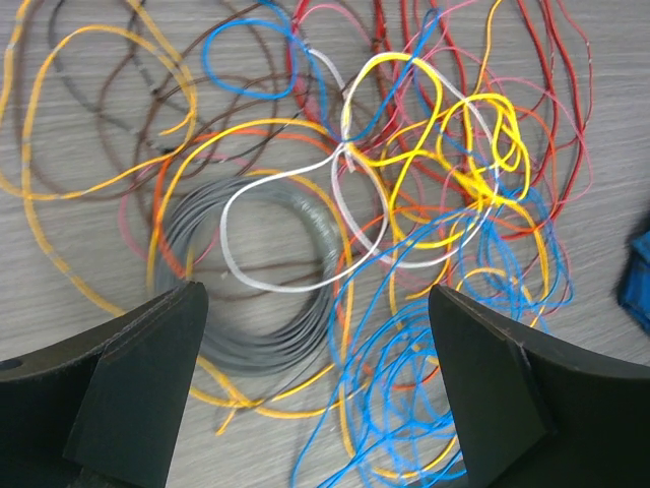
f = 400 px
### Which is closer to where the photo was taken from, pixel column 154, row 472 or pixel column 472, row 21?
Of pixel column 472, row 21 and pixel column 154, row 472, the one nearer the lens is pixel column 154, row 472.

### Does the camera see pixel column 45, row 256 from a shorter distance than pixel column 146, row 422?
No.

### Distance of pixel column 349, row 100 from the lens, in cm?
In this image, the depth of pixel column 349, row 100 is roughly 25.3 cm.

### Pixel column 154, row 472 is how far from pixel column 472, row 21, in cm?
Pixel column 154, row 472 lies at a distance from pixel column 472, row 21 of about 36.1 cm.

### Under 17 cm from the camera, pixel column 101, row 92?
No.

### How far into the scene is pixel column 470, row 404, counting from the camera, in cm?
The camera is separated from pixel column 470, row 404 by 10.9 cm.

